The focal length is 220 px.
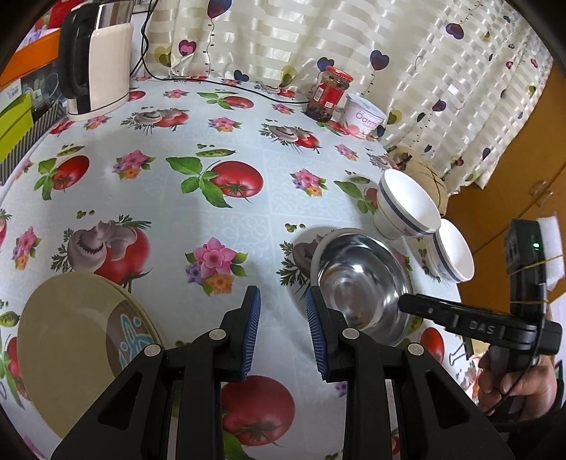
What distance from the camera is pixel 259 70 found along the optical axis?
0.436m

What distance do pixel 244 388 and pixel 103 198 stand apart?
239 mm

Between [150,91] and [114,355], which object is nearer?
[114,355]

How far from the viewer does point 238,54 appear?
0.378 meters

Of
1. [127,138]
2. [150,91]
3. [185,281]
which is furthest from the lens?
[150,91]

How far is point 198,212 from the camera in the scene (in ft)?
0.710

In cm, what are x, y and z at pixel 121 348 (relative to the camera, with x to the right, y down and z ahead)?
(-11.1, 7.7, 10.6)

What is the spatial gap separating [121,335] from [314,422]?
6.79 inches

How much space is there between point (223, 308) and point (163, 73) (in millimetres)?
574

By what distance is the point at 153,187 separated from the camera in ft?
0.695

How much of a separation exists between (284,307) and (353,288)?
0.257ft

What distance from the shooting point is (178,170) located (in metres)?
0.237

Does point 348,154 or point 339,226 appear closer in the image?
point 339,226

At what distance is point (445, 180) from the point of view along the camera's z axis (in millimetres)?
753

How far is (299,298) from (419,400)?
6.50 inches

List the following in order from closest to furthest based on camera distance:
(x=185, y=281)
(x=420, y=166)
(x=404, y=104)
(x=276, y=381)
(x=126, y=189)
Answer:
(x=276, y=381) → (x=185, y=281) → (x=126, y=189) → (x=404, y=104) → (x=420, y=166)

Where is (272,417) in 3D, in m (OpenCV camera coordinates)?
(-0.007, 0.148, 0.135)

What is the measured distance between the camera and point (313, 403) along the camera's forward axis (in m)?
0.150

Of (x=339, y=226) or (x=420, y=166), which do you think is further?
(x=420, y=166)

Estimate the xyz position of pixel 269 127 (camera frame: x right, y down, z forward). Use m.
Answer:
(-0.022, -0.199, 0.359)

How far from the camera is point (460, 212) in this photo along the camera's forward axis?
76.9 cm

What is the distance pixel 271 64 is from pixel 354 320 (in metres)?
0.578

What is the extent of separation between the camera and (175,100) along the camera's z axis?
33.0 centimetres
